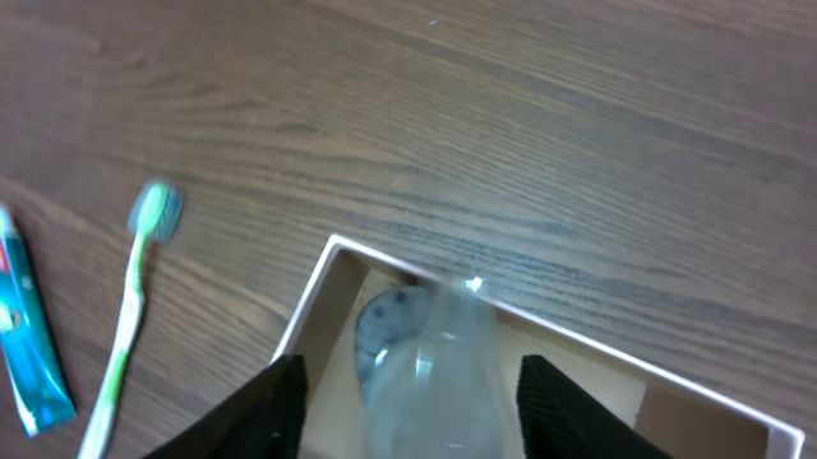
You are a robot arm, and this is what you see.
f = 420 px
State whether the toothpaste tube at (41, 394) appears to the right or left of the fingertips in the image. Left
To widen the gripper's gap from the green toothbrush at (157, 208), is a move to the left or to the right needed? Right
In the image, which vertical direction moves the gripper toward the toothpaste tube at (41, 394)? Down
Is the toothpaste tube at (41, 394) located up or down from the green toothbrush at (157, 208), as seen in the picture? Down
